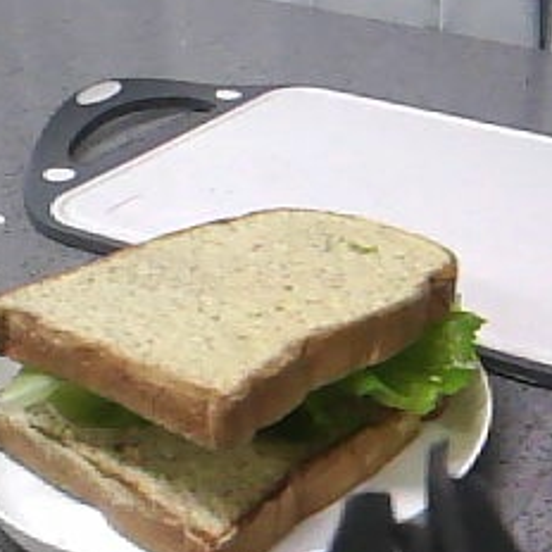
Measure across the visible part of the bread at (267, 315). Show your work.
Actual size ≈ 13.8 cm
Edges: (78, 383), (448, 251)
Apparent size = √((448 − 78)² + (383 − 251)²) = 393 px
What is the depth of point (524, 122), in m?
0.727
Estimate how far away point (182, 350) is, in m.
0.347
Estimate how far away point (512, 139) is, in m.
0.677
